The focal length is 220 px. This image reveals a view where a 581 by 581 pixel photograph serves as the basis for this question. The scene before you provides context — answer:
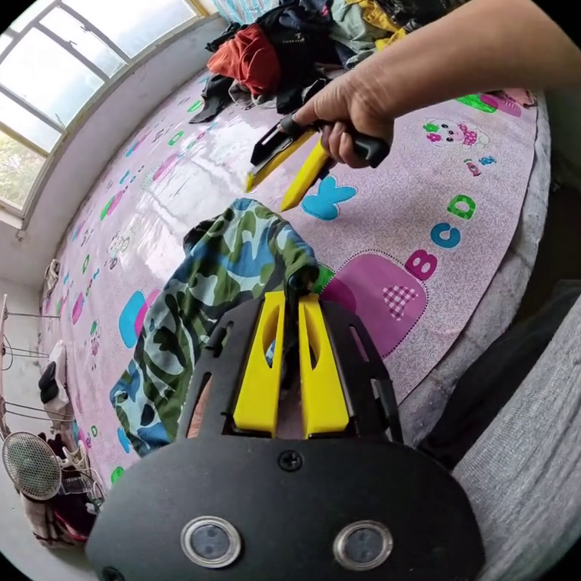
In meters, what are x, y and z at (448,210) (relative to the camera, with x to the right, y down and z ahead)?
(0.240, -0.122, 0.264)

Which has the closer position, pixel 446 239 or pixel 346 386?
pixel 346 386

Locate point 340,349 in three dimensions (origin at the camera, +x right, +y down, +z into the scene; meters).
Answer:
(0.021, 0.024, 0.086)

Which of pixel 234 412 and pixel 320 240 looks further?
pixel 320 240

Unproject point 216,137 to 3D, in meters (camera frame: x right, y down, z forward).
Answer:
(-0.243, -0.510, 0.589)

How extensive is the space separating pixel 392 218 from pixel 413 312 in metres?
0.145

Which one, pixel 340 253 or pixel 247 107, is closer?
pixel 340 253

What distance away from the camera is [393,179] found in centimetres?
31.7

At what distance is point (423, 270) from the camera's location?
256mm

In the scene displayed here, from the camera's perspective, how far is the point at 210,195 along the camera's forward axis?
18.81 inches

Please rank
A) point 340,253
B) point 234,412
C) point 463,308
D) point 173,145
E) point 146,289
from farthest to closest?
point 173,145 > point 146,289 > point 340,253 > point 463,308 > point 234,412

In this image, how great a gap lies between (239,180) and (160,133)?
1020 mm

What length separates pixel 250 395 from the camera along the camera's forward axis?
0.224 feet

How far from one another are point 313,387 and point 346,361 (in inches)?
0.71

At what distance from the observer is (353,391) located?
70mm

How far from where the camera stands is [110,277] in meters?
0.587

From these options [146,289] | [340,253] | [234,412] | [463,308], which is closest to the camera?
[234,412]

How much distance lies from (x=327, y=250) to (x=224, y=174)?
0.364 m

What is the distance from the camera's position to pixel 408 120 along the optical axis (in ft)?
1.138

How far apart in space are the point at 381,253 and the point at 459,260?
113mm

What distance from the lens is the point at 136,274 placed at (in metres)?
0.511

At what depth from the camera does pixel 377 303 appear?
0.267 metres

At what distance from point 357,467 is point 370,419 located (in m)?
0.020
